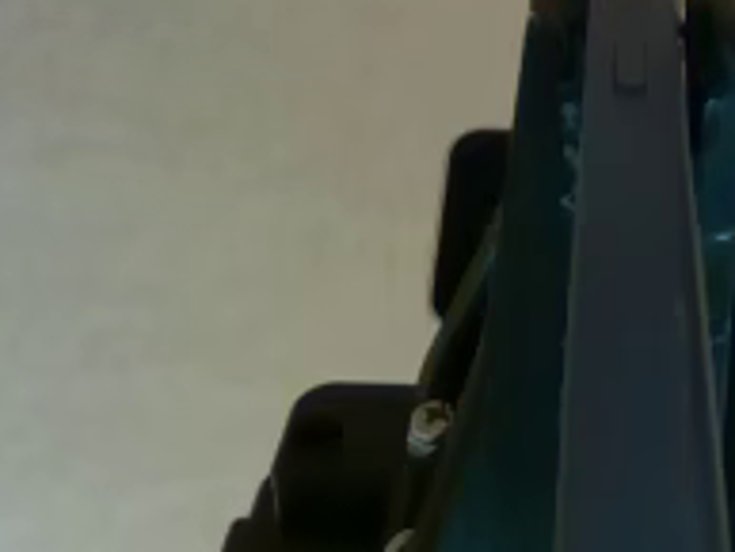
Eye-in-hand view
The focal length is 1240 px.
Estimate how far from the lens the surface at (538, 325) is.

12.5 cm

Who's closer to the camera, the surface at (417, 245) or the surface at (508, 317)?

the surface at (508, 317)

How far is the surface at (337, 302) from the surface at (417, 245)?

6.6 cm

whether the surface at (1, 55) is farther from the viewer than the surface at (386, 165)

no

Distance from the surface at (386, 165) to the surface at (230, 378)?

14.3 cm

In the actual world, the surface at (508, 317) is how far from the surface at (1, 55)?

40.9 cm

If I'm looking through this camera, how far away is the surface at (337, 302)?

74.5 cm

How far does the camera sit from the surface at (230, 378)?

70.6 cm

